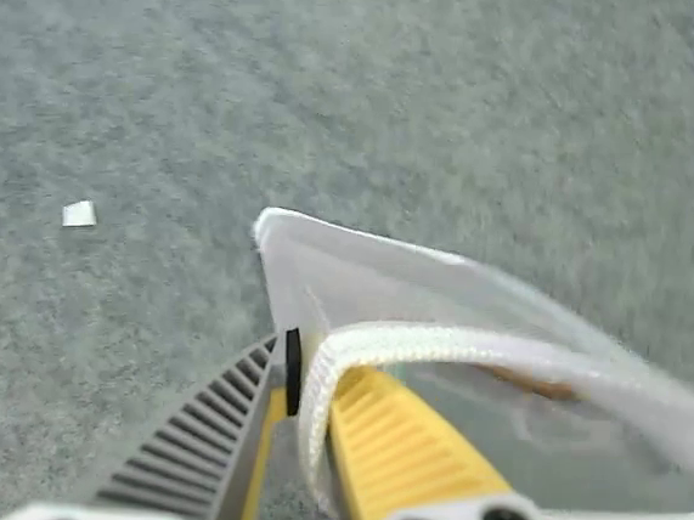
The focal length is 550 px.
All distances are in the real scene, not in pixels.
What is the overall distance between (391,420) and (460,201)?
0.253m

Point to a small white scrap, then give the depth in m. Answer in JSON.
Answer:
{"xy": [79, 214], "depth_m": 0.288}

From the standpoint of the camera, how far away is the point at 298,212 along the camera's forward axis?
12.41 inches

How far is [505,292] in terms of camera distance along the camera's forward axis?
0.329 meters

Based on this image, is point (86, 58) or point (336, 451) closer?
point (336, 451)

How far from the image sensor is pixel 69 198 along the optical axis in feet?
0.947

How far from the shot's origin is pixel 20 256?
0.913 feet

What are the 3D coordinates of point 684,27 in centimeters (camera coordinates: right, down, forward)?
(24.2, -16.7, 40.6)

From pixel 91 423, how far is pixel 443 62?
0.292 meters

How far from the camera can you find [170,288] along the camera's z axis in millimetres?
292

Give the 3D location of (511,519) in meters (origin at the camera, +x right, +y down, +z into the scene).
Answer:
(0.022, 0.035, 0.077)

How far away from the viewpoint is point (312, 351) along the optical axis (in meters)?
0.126

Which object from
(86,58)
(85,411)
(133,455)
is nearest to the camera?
(133,455)

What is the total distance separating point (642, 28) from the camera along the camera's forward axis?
0.396m

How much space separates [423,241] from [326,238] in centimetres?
6.0

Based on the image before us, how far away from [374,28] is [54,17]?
0.613 ft

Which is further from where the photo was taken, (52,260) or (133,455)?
(52,260)

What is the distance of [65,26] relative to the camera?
0.304 m
